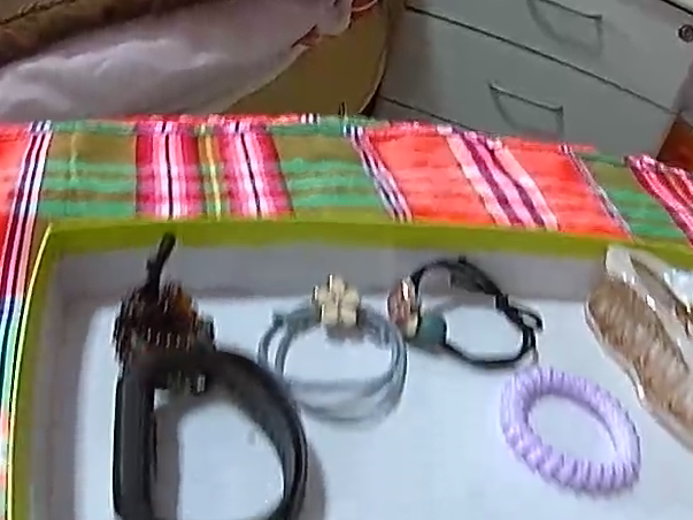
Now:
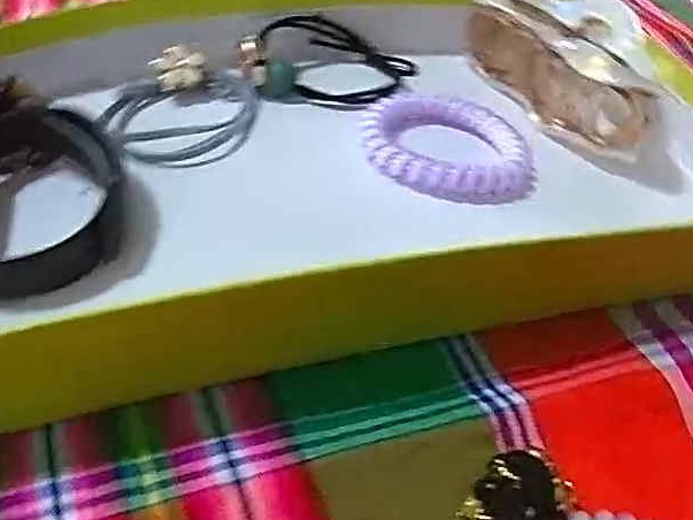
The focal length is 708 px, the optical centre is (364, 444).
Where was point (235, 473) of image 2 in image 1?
out of view
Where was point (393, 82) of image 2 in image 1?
[524, 341]
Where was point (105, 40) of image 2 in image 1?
[263, 253]
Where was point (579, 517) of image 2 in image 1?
out of view
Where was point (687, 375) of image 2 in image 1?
out of view
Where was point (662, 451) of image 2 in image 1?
out of view
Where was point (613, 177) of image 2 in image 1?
out of view
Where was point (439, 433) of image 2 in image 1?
out of view
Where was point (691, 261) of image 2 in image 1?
out of view
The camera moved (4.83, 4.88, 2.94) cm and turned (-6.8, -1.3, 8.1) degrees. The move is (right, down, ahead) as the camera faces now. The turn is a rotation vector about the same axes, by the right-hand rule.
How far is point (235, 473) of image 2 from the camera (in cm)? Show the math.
In image 1: out of view, so can't triangulate
Estimated depth ≈ 14.1 cm
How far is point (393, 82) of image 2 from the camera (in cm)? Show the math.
In image 1: (524, 341)
Lens distortion: too large to triangulate
Estimated depth ≈ 22.8 cm
